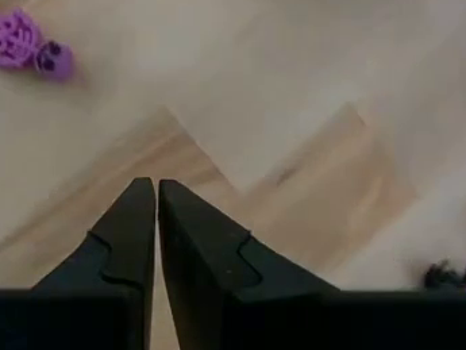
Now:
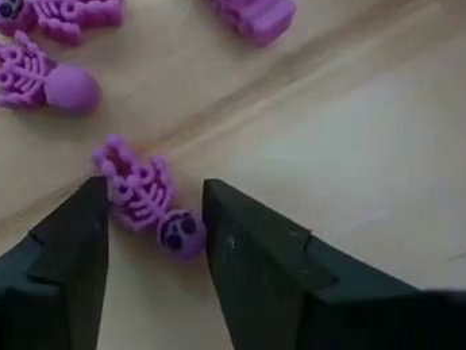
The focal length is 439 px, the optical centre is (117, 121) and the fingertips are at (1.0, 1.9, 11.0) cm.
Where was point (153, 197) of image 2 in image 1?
[23, 39]
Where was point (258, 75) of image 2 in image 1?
out of view
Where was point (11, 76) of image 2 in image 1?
out of view
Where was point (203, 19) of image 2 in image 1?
out of view
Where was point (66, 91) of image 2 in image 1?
out of view
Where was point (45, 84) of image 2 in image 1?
out of view
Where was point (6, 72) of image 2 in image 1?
out of view
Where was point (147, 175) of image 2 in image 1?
[12, 24]
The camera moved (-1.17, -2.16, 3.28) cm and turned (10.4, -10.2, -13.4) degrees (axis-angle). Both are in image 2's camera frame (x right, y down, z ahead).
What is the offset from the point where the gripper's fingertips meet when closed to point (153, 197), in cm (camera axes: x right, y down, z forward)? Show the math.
Match in image 1: (23, 39)
Lens distortion: small
Without the rotation = (23, 39) rotated by (-10.4, 10.2, 13.4) degrees = (115, 110)
Parallax in y = 110 − 197 = -87 px
Pixels from centre = 110 − 121 = -11 px
Depth = (focal length × move down − pixels from centre × move ahead) / parallax = (439 × (-2.16) − (-11) × 3.28) / (-87) = (-948.24 − (-36.08)) / (-87) = -912.16 / (-87) = 10.5 cm
Right of the camera = (x − centre x) × depth / focal length = (153 − 117) × 10.5 / 439 = 0.9 cm
Down from the camera = (y − centre y) × depth / focal length = (197 − 121) × 10.5 / 439 = 1.8 cm
Offset = (right, down, depth) − fingertips = (0.9, 1.8, 10.5) − (1.0, 1.9, 11.0) = (-0.1, -0.1, -0.5) cm
Between the fingers? yes
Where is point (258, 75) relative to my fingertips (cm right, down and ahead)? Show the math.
Match in image 1: out of view, so can't triangulate
Depth by eye ≈ 11.0 cm
Right of the camera = (x − centre x) × depth / focal length = (258 − 117) × 11.0 / 439 = 3.5 cm
Down from the camera = (y − centre y) × depth / focal length = (75 − 121) × 11.0 / 439 = -1.2 cm
Offset = (right, down, depth) − fingertips = (3.5, -1.2, 11.0) − (1.0, 1.9, 11.0) = (2.5, -3.1, 0.0) cm
Between the fingers? no
